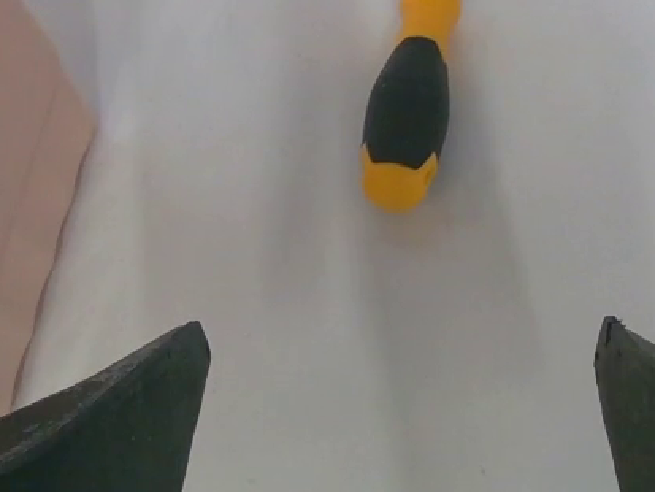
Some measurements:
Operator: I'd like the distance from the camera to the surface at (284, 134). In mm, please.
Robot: It's roughly 281 mm from the lens.
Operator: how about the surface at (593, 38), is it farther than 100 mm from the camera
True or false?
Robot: true
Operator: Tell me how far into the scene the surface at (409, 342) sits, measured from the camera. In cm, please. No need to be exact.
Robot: Maybe 23 cm.
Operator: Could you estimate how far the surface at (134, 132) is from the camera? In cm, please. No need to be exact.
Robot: 30 cm from the camera.
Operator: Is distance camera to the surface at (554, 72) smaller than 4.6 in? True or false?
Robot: false
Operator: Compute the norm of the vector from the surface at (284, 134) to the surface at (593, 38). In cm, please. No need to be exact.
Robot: About 13 cm.
